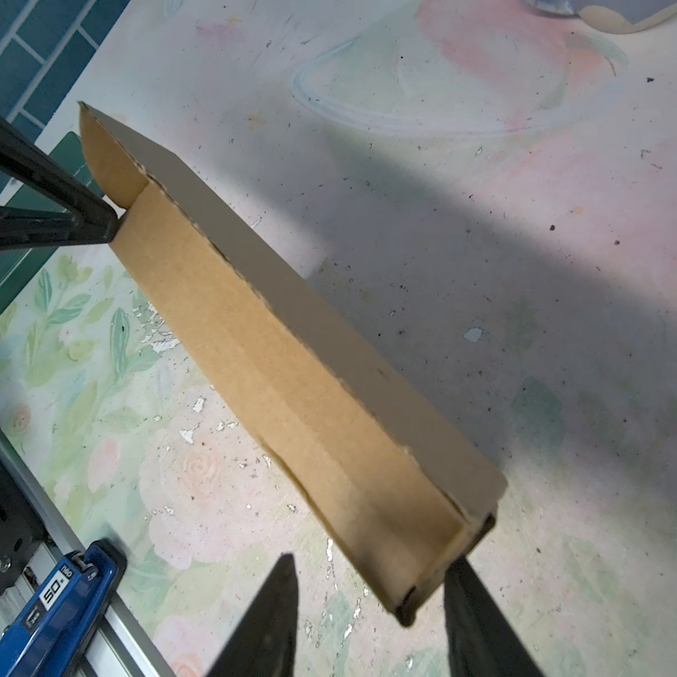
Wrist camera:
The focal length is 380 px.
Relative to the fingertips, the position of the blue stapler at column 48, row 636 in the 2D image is lower.
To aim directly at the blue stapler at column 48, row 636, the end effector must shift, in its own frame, down.
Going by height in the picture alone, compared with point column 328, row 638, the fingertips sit higher.
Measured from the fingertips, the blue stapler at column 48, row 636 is 316 mm away.
